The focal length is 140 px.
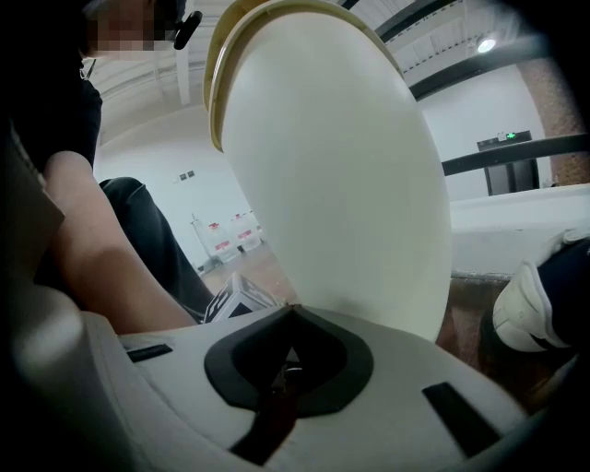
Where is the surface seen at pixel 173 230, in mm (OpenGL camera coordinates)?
(-1786, 66, -1692)

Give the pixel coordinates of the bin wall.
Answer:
[341, 184]

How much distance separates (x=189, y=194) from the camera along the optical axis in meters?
1.802

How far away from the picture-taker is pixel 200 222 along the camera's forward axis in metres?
1.862

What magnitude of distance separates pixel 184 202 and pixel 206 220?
450 millimetres

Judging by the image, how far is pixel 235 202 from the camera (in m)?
2.092

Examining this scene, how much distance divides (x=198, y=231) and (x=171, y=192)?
768 millimetres

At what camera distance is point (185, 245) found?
69.51 inches

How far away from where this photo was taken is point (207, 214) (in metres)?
1.915

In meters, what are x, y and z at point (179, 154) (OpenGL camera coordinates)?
(-1.862, 1.299, -1.693)

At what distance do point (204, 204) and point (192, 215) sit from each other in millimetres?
247

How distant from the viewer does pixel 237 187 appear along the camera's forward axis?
2.112m

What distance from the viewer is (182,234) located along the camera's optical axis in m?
1.749

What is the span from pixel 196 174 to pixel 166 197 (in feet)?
1.945

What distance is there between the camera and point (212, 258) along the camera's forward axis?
186.5cm
